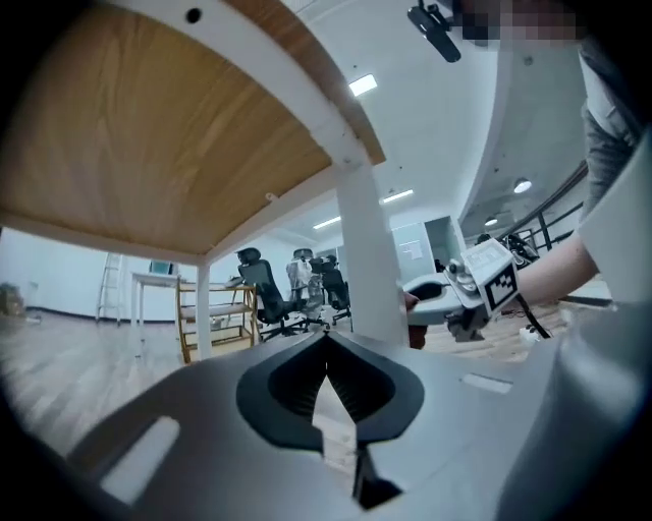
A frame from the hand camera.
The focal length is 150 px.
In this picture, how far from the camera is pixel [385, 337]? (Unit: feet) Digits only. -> 0.5
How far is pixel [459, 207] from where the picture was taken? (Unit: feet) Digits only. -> 11.3
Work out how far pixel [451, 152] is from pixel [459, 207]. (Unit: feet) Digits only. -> 5.1
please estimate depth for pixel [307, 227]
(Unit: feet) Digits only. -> 19.9
